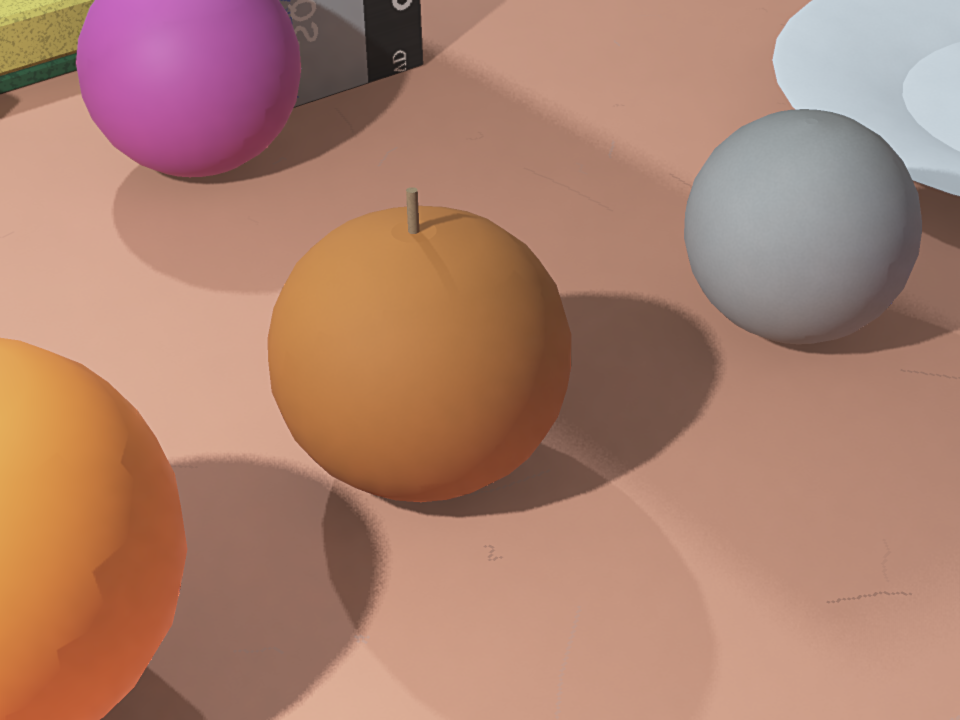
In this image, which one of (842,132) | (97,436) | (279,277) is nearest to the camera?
(97,436)

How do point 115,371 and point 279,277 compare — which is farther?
point 279,277

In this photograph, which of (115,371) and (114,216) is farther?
(114,216)

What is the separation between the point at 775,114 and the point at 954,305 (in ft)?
0.253

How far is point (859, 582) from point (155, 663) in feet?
0.495

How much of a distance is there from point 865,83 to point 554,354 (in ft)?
0.745

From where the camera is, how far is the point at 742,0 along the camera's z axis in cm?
64.0

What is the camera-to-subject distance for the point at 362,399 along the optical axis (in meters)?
0.365

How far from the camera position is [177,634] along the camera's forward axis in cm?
36.7

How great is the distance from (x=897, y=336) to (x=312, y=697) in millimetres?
192

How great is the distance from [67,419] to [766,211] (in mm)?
183

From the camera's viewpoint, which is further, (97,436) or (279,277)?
(279,277)

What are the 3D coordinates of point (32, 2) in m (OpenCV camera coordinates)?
(-0.151, -0.121, 0.587)

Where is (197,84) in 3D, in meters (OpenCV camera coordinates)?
(-0.080, -0.078, 0.493)

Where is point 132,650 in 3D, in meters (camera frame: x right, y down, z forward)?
(-0.063, 0.053, 0.317)

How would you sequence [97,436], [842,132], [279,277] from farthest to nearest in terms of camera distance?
[279,277], [842,132], [97,436]

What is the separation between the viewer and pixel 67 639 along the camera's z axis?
0.991 feet

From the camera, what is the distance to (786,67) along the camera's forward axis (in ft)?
1.828

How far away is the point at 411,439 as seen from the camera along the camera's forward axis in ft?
1.204

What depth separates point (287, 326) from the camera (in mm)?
377

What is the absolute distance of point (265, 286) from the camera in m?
0.482

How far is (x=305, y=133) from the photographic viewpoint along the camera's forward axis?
1.833 ft

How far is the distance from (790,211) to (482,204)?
0.417 ft
